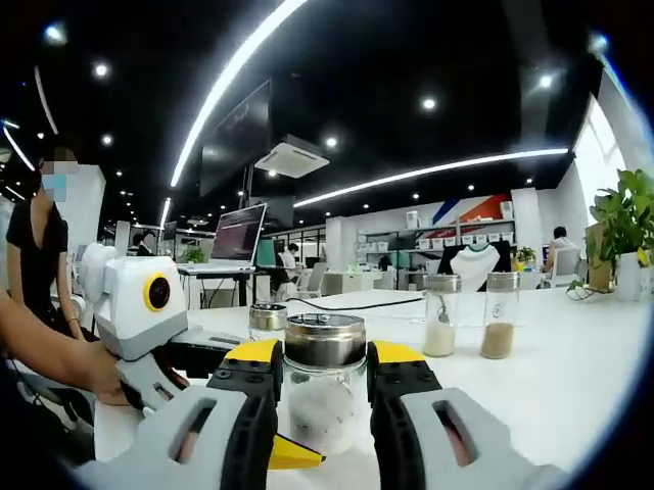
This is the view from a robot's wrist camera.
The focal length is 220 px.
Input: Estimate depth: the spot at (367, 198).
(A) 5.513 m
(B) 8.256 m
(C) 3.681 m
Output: A
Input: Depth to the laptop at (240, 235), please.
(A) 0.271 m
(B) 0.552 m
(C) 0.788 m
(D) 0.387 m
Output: C
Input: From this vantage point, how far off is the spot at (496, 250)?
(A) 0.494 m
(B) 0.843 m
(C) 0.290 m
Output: B
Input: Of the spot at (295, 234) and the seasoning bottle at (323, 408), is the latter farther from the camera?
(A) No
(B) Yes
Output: A
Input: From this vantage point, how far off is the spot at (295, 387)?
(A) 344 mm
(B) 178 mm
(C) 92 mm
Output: C
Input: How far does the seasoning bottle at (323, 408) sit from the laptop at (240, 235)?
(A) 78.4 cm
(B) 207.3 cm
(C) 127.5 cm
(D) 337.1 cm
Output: A
